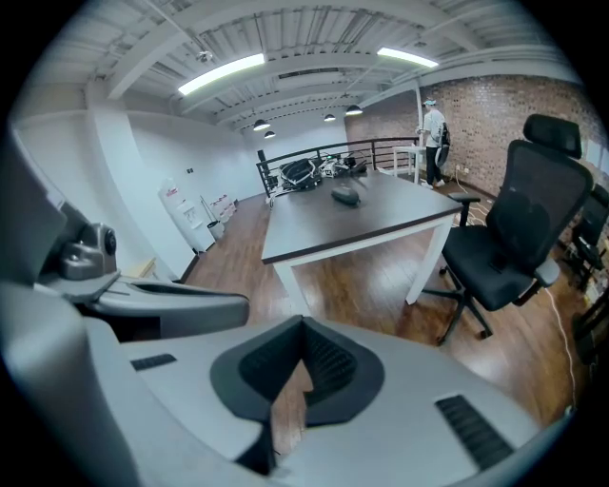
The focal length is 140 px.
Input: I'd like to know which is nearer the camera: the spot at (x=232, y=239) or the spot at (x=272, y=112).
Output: spot at (x=232, y=239)
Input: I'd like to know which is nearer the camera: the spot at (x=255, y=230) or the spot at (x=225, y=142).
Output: spot at (x=255, y=230)
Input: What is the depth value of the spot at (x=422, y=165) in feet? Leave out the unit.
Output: 8.7
